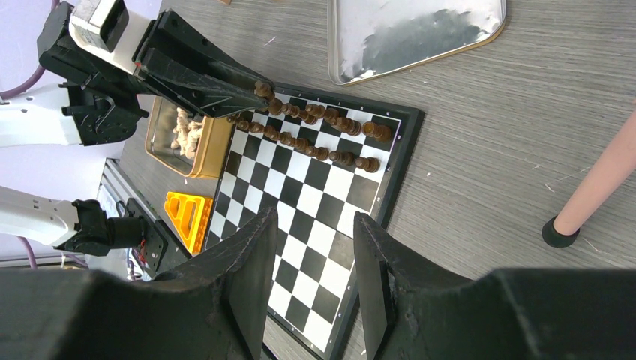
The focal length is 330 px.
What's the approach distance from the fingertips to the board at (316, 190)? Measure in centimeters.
14.5 cm
